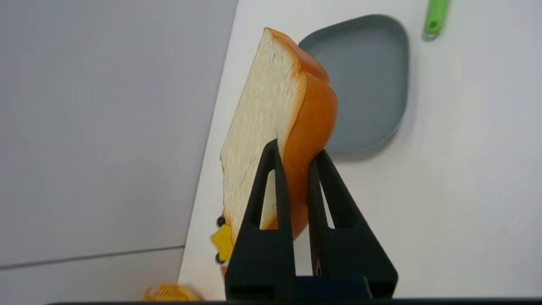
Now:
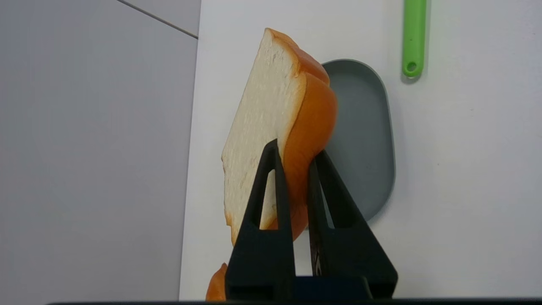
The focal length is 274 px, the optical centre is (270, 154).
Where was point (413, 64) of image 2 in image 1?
[434, 24]
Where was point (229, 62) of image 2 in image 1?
[268, 13]
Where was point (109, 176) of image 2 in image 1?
[149, 95]
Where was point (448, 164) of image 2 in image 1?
[449, 103]
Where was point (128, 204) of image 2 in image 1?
[160, 124]
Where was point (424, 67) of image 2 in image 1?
[444, 25]
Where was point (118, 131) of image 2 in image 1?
[162, 57]
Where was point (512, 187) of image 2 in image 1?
[496, 120]
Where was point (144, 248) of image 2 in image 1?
[167, 167]
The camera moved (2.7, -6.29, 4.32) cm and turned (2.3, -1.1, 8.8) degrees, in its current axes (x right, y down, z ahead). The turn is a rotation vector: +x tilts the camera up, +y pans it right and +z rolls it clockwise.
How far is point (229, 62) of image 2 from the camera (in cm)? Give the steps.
In image 1: (268, 13)
Lens distortion: small
Corrected for the turn = (268, 13) rotated by (-2.3, 1.1, -8.8) degrees = (253, 28)
Parallax in y = 28 - 62 = -34 px
Pixels from centre = 28 - 154 = -126 px
Depth = (focal length * move down - pixels from centre * move ahead) / parallax = (274 * (-6.29) - (-126) * 4.32) / (-34) = (-1723.46 - (-544.32)) / (-34) = -1179.14 / (-34) = 34.7 cm
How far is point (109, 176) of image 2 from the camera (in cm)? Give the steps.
In image 1: (149, 95)
Lens distortion: small
Corrected for the turn = (149, 95) rotated by (-2.3, 1.1, -8.8) degrees = (149, 125)
Parallax in y = 125 - 176 = -51 px
Pixels from centre = 125 - 154 = -29 px
Depth = (focal length * move down - pixels from centre * move ahead) / parallax = (274 * (-6.29) - (-29) * 4.32) / (-51) = (-1723.46 - (-125.28)) / (-51) = -1598.18 / (-51) = 31.3 cm
